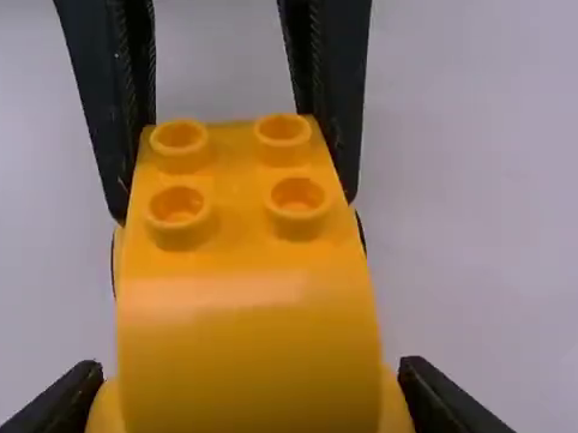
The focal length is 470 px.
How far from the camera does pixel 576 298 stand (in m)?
0.135

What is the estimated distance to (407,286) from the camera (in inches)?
5.35

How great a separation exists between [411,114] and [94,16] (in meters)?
0.139

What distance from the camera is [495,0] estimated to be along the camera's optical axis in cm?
25.2

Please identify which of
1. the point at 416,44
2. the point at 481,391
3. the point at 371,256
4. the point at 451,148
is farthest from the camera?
the point at 416,44

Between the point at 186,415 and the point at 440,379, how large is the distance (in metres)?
0.045

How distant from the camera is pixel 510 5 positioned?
0.248 meters

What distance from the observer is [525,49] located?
22.0cm

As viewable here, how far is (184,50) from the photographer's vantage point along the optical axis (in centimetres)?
21.4

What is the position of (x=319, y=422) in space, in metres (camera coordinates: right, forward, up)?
(0.004, 0.062, -0.027)

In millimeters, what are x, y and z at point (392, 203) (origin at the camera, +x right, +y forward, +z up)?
(33, 156, 4)

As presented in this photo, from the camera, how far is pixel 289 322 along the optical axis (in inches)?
2.39

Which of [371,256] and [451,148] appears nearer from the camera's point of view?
[371,256]

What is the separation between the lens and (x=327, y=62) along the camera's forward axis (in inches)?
3.20

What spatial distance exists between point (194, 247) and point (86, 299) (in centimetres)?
8.0

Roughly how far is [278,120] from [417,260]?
0.253ft

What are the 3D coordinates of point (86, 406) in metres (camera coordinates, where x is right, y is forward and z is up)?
(-0.036, 0.081, -0.034)

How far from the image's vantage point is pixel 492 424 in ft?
0.223

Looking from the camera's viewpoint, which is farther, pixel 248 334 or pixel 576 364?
pixel 576 364

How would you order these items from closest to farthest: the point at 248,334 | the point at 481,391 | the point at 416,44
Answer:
1. the point at 248,334
2. the point at 481,391
3. the point at 416,44

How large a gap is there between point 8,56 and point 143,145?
179 millimetres

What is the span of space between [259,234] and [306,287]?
0.035 feet

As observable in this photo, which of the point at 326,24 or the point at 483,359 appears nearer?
the point at 326,24
